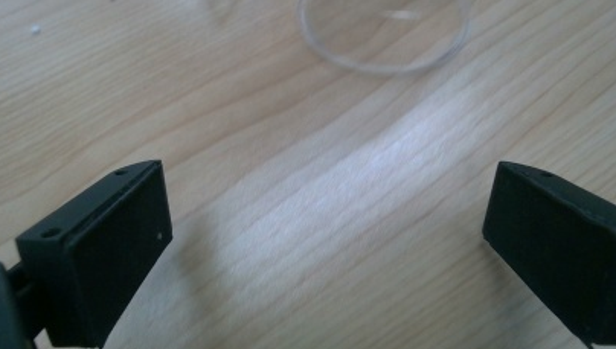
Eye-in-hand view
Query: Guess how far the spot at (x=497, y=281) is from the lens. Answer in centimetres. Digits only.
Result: 9.5
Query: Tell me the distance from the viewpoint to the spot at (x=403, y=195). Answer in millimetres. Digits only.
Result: 109
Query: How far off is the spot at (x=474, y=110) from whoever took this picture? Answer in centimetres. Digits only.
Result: 11.9
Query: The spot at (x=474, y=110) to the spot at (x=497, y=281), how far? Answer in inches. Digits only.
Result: 2.3
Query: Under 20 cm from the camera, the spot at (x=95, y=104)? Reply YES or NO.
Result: YES
